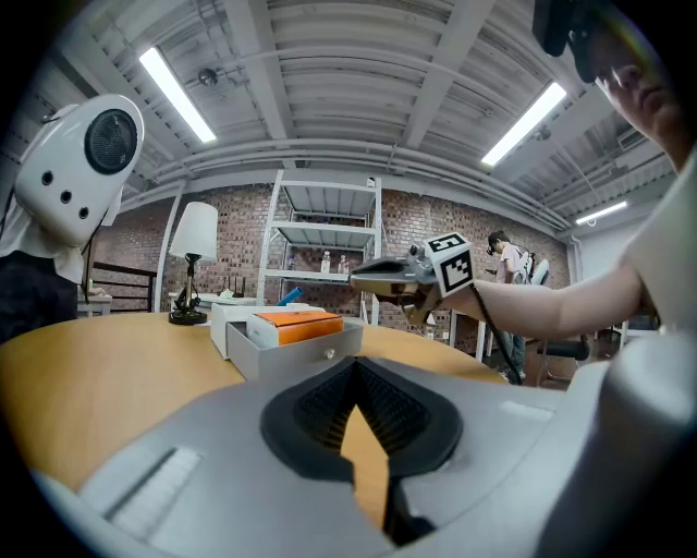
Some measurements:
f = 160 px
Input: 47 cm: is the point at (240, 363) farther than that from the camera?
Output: Nope.
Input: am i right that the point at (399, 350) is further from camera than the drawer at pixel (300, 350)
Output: Yep.
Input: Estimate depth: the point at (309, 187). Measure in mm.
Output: Maybe 1426 mm.
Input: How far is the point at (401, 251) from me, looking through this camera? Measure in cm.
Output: Its depth is about 202.6 cm.
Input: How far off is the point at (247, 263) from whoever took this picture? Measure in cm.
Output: 181.1 cm from the camera.
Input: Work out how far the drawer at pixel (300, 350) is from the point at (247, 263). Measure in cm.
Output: Just about 199.2 cm.
